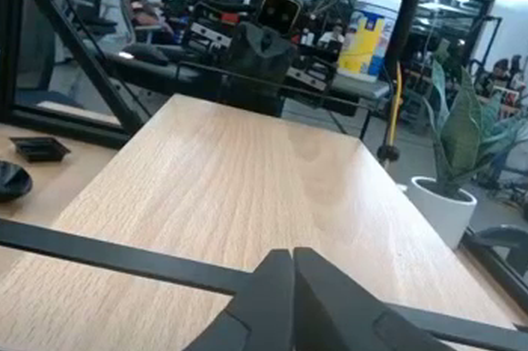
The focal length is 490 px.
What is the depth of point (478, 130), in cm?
61.7
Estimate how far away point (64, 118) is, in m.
0.77
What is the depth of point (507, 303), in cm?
56.8
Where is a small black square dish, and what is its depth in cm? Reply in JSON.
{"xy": [42, 149], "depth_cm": 64.2}
